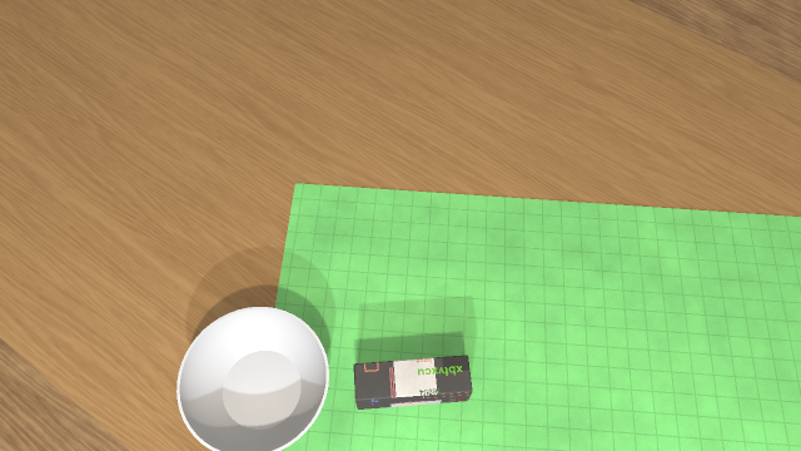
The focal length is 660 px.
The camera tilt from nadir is 26 degrees.
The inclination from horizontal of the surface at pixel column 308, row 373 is 48 degrees.
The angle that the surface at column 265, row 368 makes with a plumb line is 90 degrees.
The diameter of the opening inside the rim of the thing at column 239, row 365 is 4.2 in.
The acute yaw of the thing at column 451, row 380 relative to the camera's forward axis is 85 degrees.
